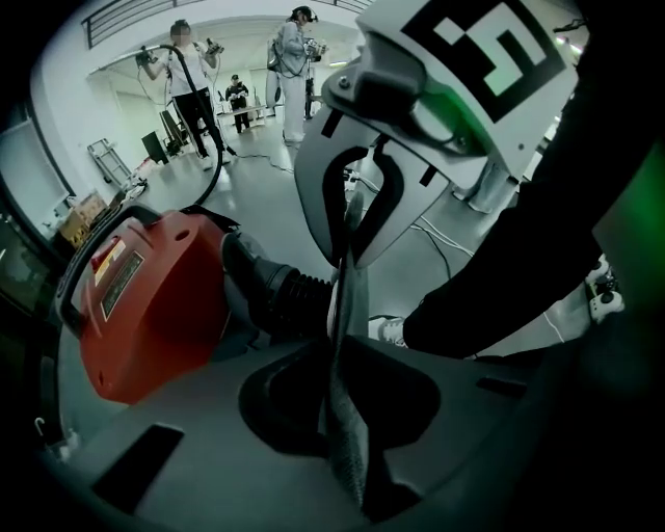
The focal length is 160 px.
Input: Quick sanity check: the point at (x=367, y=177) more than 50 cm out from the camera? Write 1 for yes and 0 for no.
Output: 1
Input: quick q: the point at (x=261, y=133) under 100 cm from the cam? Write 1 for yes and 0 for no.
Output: 0
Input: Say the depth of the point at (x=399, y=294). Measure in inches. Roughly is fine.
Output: 21 in
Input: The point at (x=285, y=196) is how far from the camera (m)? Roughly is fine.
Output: 0.87 m
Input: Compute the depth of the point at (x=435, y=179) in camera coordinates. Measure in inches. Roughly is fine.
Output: 4 in
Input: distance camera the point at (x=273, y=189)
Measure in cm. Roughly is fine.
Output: 92 cm
